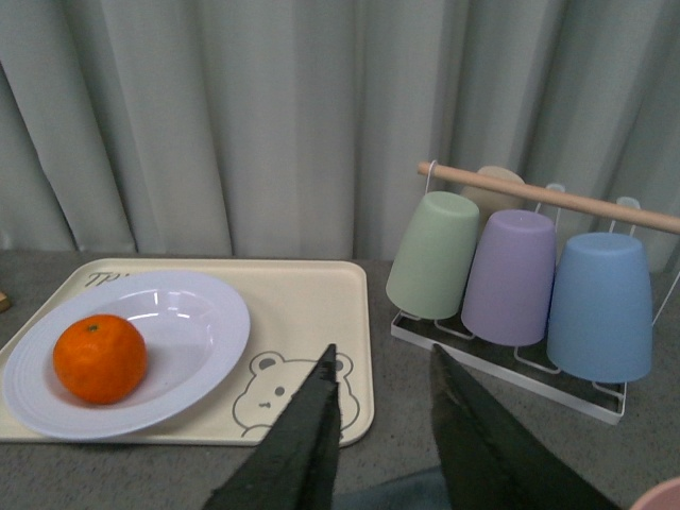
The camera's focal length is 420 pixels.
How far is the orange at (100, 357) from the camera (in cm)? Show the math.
Real size ≈ 8.0 cm
Opposite edges: (69, 326), (132, 389)
Apparent size = √((132 - 69)² + (389 - 326)²) = 89 px
Distance from the camera = focal length · real size / apparent size = 420 · 8.0 / 89 = 37.8 cm
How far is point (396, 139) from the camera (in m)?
0.532
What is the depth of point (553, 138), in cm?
55.5
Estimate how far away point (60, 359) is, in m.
0.362
